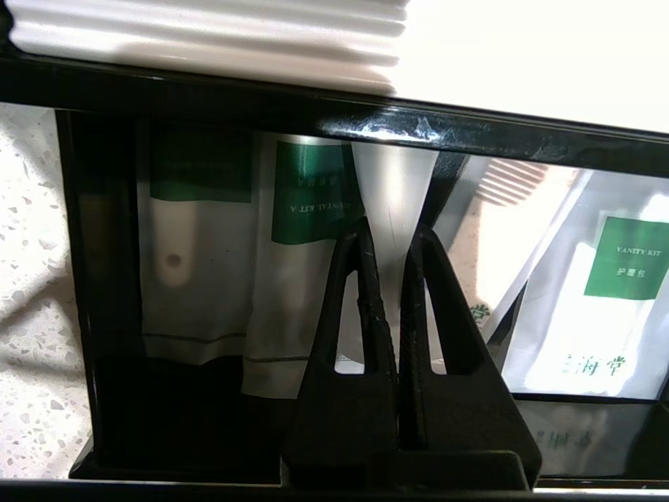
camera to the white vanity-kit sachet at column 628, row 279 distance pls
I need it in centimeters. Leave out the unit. 14.9
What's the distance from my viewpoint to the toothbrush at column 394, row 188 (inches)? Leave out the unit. 4.3
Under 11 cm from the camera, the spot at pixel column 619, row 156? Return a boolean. True
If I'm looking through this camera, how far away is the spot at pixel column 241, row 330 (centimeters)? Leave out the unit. 15.2
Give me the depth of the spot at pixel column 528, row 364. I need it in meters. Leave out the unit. 0.161
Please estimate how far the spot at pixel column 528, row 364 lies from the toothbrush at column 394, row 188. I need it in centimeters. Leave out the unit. 9.5
